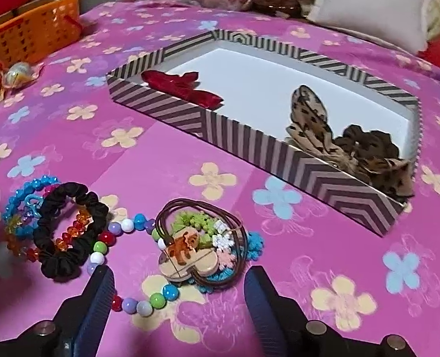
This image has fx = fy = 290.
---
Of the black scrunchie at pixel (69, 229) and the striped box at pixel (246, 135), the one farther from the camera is the striped box.
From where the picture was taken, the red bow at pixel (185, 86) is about 30.6 cm away.
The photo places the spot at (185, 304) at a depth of 15.5 cm.
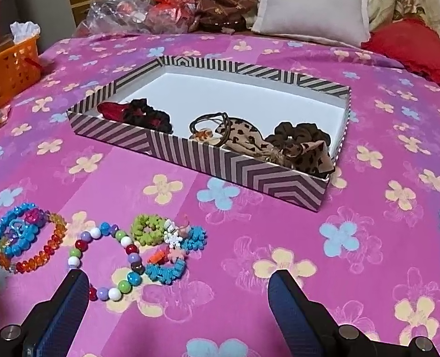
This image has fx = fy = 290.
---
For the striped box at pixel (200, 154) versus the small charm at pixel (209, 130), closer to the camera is the striped box.
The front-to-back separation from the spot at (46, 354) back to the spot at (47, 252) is 14.5 cm.
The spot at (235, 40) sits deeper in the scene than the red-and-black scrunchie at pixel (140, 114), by 35.2 cm.
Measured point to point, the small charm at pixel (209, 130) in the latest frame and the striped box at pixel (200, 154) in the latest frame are 7.1 cm apart.
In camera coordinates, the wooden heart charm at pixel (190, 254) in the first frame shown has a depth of 15.9 cm.
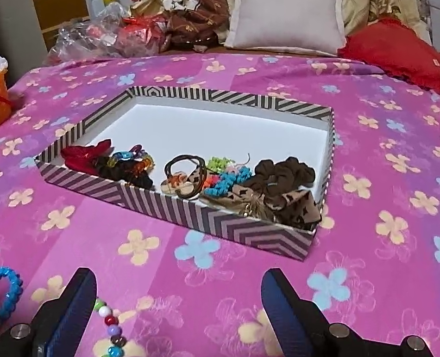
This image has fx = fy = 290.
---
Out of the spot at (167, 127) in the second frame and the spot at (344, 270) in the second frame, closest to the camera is the spot at (344, 270) in the second frame.
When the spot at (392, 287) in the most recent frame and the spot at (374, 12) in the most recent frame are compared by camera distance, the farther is the spot at (374, 12) in the most recent frame.
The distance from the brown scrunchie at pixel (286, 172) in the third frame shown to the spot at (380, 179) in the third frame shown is 13.2 cm.
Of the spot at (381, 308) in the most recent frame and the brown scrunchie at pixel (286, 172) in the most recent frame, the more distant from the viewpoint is the brown scrunchie at pixel (286, 172) in the most recent frame.
